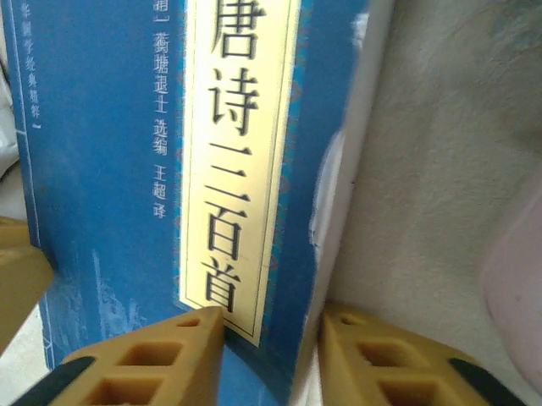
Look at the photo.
[request] how far away is pixel <339, 371> from the cover near <102, 169>
Tell me briefly.
[reply] Estimated: 9.0 cm.
[request] Compare pixel <218, 332> with the cover near <102, 169>: which one is closer to the camera? Tell me briefly.
[reply] Should be pixel <218, 332>.
[request] Estimate the camera's range to pixel <339, 371>. Tell me briefly.
[reply] Maybe 6.5 cm.
[request] Which sits further from the lens, pixel <144, 393> or pixel <257, 281>? Tell me briefly.
[reply] Pixel <257, 281>, it's more distant.
[request] I'd like the distance from the camera to pixel <334, 145>. Tell me briefly.
[reply] 6.5 cm or so.
[request] Q: distance between pixel <144, 393> and pixel <493, 193>? Tell me briefly.
[reply] approx 7.8 cm
[request] Give me the depth of pixel <493, 193>. Tell me briefly.
[reply] It's about 6.7 cm away.
[request] If I'm looking through this camera, how far away is pixel <439, 346>? Tell me briefly.
[reply] Roughly 6.8 cm.
